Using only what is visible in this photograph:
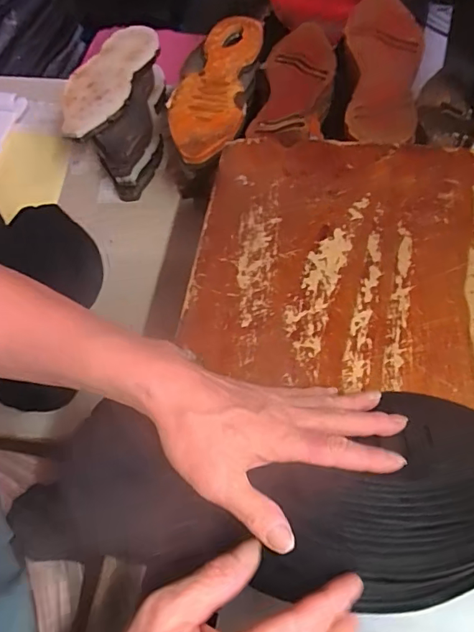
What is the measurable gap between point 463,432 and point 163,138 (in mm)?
699

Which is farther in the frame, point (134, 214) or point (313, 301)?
point (134, 214)

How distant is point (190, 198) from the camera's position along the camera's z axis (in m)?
0.78

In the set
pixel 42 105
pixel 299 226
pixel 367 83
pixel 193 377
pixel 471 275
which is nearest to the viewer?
pixel 193 377

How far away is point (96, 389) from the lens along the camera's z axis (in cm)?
32.0

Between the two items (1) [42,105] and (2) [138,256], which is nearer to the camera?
(2) [138,256]

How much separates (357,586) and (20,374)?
0.836 feet

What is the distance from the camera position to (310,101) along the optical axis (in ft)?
2.06

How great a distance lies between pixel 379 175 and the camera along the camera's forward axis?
0.49 meters

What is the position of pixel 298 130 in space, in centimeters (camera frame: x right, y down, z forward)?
(8.6, -24.5, 62.9)

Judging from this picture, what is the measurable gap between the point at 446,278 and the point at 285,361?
6.81 inches

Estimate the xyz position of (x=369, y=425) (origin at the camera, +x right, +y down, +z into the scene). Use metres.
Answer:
(0.100, 0.082, 0.335)

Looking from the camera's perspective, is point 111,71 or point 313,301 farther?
point 111,71

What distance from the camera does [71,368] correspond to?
1.039 ft

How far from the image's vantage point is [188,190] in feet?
2.54

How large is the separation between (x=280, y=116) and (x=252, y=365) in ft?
1.26

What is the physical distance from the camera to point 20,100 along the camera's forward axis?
2.921ft

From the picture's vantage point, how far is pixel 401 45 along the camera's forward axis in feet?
2.18

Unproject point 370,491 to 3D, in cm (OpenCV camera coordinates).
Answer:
(9.0, 11.7, 29.7)

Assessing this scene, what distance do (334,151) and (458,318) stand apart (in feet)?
0.76

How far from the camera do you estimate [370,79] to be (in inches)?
25.42

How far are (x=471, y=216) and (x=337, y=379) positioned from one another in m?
0.22

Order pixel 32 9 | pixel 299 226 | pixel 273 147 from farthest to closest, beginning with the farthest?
1. pixel 32 9
2. pixel 273 147
3. pixel 299 226
